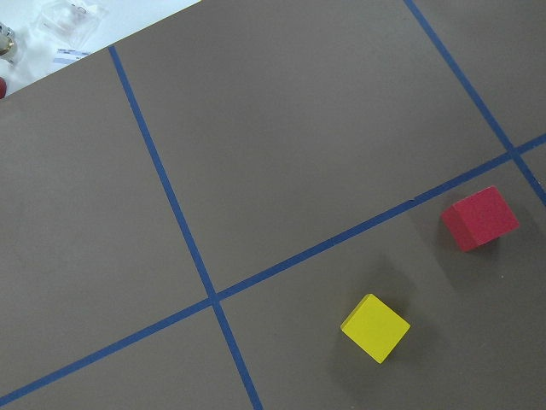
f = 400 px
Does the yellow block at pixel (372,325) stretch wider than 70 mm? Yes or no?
no
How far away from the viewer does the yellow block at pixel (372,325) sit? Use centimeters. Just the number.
40.3
